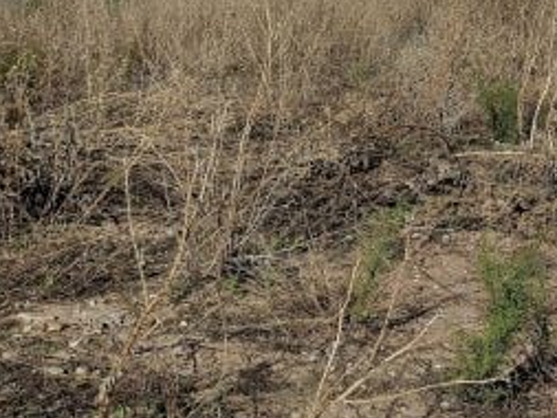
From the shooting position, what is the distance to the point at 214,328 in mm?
4266

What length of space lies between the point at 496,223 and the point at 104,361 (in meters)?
2.36

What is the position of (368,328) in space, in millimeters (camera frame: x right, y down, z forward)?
(339, 449, 4228)

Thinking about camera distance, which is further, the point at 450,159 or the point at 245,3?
the point at 245,3

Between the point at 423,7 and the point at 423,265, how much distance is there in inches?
293

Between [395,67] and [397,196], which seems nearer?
[397,196]

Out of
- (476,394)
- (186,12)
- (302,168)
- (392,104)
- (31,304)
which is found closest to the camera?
(476,394)

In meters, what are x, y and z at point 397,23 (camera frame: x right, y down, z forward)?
(1.19, -1.87, 11.23)

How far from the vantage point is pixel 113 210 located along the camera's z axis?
5.76 meters

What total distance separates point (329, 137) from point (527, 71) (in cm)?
119

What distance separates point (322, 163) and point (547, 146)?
124 centimetres

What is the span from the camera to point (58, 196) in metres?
5.80

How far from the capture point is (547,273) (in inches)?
189

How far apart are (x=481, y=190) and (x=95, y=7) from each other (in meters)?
4.68

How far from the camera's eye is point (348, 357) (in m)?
3.96

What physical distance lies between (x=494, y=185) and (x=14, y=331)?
258 cm

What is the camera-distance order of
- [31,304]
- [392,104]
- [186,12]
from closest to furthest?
[31,304] < [392,104] < [186,12]

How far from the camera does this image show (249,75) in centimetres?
769

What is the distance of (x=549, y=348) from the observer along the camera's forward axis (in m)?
3.89

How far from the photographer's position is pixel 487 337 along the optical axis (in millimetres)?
3615

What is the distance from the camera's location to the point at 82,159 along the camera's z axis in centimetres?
586

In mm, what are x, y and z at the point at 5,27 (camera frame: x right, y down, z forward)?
(-2035, -1376, 8833)

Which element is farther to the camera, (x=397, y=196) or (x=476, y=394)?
(x=397, y=196)
